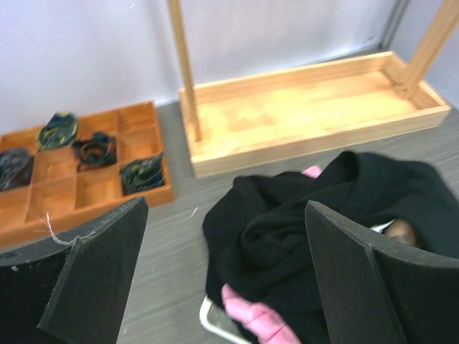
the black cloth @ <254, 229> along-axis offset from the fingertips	0.06 meters.
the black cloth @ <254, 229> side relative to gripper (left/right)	Right.
